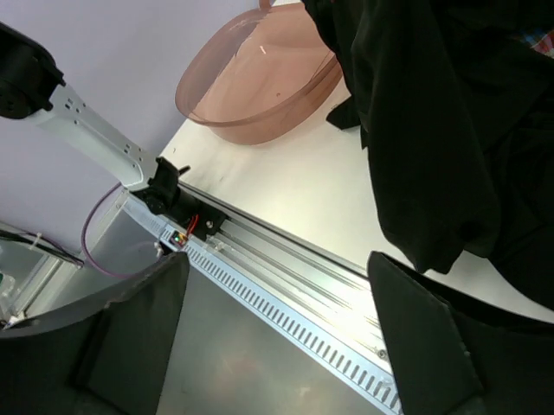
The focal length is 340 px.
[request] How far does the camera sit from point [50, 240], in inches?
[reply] 32.5in
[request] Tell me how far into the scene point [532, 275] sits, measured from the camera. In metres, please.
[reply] 0.376m
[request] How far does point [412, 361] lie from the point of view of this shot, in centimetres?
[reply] 10.0cm
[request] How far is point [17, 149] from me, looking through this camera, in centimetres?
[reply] 72.5cm
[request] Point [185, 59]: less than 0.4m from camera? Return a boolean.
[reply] False
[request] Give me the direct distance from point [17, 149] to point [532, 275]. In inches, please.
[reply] 37.2in
